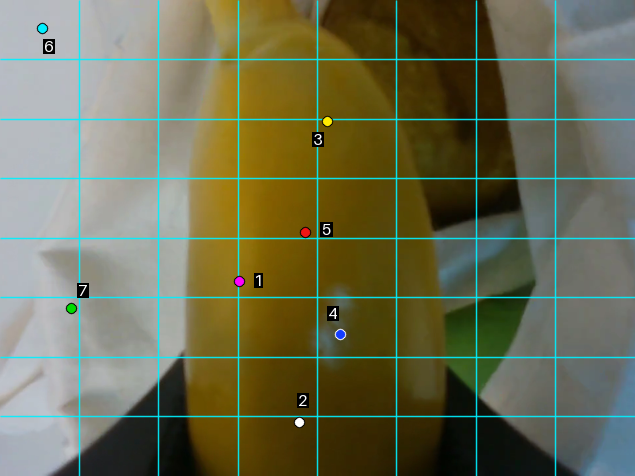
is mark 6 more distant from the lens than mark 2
yes

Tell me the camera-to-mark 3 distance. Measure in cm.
around 7.9 centimeters

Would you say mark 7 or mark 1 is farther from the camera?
mark 7

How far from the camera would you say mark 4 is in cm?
around 7.7 centimeters

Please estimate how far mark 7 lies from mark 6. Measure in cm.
around 12.5 centimeters

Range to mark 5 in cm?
around 7.6 centimeters

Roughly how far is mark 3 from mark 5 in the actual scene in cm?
around 1.5 centimeters

